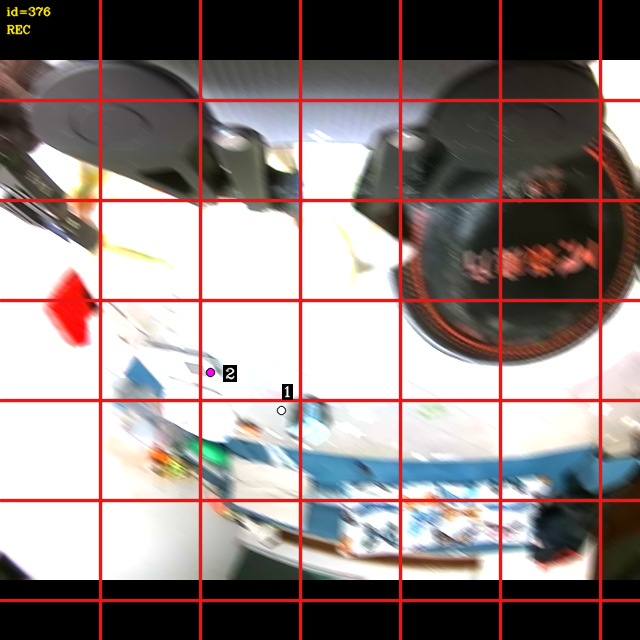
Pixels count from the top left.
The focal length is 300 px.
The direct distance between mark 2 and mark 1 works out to 11.8 cm.
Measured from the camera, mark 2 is 38.5 cm away.
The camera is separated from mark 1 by 41.5 cm.
